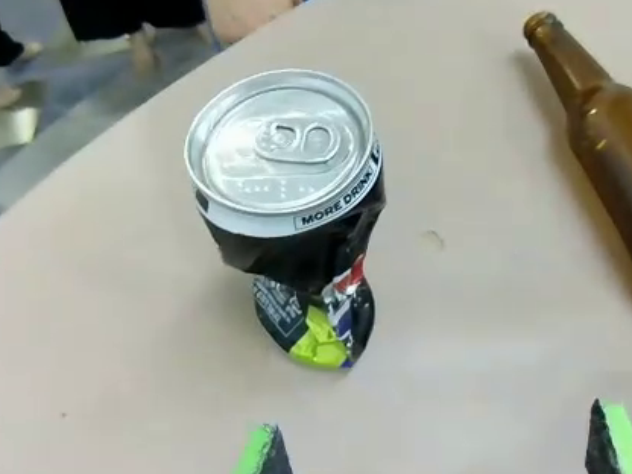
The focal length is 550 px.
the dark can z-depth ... 148mm
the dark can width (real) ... 49mm
